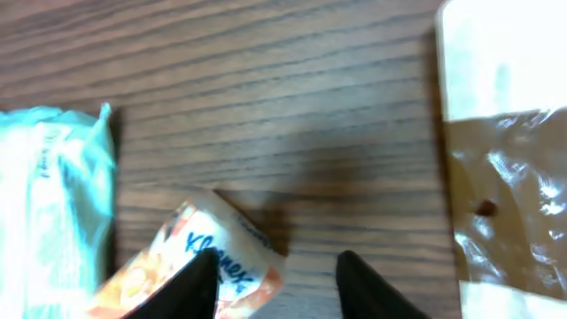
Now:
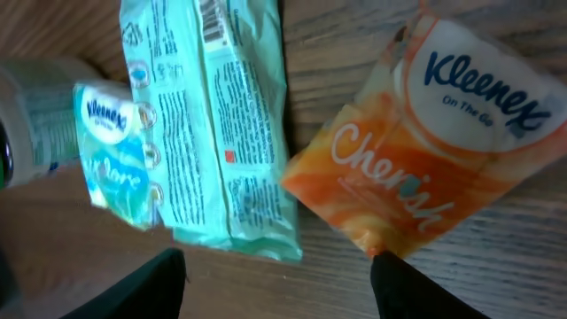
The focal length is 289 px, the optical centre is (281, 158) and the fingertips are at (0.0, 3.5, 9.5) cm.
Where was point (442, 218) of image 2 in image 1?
out of view
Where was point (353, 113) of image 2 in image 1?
[142, 261]
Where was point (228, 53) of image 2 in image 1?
[53, 195]
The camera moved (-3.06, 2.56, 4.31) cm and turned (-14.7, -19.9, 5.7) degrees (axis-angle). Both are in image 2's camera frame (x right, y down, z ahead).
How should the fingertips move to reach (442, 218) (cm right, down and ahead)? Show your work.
Same point in image 1: out of view, so can't triangulate
Estimated depth ≈ 8.9 cm
Right of the camera = (x - centre x) × depth / focal length = (442 - 281) × 8.9 / 289 = 5.0 cm
Down from the camera = (y - centre y) × depth / focal length = (218 - 158) × 8.9 / 289 = 1.8 cm
Offset = (right, down, depth) - fingertips = (5.0, 1.8, 8.9) - (0.0, 3.5, 9.5) = (5.0, -1.7, -0.6) cm
Between the fingers? no
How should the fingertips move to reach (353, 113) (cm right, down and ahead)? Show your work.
Same point in image 1: (142, 261)
Lens distortion: small
Without the rotation = (142, 261) rotated by (14.7, 19.9, -5.7) degrees = (262, 184)
Parallax in x = 262 - 353 = -91 px
Pixels from centre = 262 - 281 = -19 px
Depth = (focal length × move right - pixels from centre × move ahead) / parallax = (289 × (-3.06) - (-19) × 4.31) / (-91) = (-884.34 - (-81.89)) / (-91) = -802.45 / (-91) = 8.8 cm
Right of the camera = (x - centre x) × depth / focal length = (353 - 281) × 8.8 / 289 = 2.2 cm
Down from the camera = (y - centre y) × depth / focal length = (113 - 158) × 8.8 / 289 = -1.4 cm
Offset = (right, down, depth) - fingertips = (2.2, -1.4, 8.8) - (0.0, 3.5, 9.5) = (2.2, -4.9, -0.7) cm
Between the fingers? no
